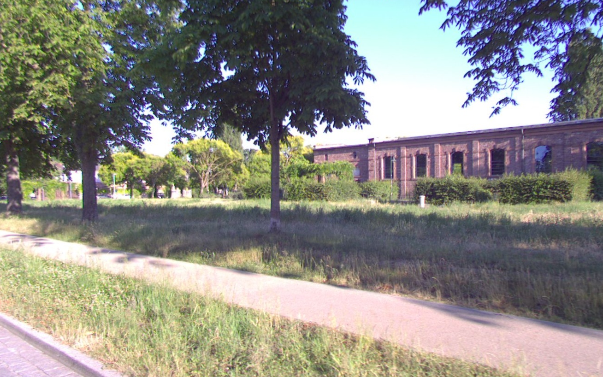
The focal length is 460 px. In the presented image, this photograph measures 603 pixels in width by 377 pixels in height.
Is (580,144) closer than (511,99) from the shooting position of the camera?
No

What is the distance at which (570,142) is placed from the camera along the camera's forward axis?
131ft

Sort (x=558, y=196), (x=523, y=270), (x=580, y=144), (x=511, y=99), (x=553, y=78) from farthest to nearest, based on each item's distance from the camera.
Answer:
(x=580, y=144) > (x=558, y=196) > (x=553, y=78) > (x=511, y=99) > (x=523, y=270)

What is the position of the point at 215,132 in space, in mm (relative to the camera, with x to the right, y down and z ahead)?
(-2412, -1532, 13003)

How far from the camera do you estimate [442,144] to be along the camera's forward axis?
48508 mm

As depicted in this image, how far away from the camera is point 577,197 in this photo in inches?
1089

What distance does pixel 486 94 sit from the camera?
8.36m

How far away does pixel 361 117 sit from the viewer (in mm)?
10610

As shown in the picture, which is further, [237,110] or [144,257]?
[237,110]

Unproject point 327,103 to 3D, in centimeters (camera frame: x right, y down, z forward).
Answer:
(52, -164, 912)

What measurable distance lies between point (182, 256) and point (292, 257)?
3.07 metres

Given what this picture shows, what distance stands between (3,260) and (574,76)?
12.3 m

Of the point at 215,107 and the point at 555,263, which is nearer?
the point at 555,263

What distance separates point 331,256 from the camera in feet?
28.0

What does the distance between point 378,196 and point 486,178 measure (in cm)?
1090

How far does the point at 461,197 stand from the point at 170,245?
25.8 metres

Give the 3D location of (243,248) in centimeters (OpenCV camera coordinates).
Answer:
(-120, 122, 963)

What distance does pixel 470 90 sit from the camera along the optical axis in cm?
841

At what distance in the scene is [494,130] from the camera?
44716mm

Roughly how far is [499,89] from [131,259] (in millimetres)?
8580

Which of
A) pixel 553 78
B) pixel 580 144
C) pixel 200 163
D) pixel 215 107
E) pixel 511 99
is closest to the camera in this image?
pixel 511 99

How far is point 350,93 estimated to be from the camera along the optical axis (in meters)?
8.99

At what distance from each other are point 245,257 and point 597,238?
317 inches
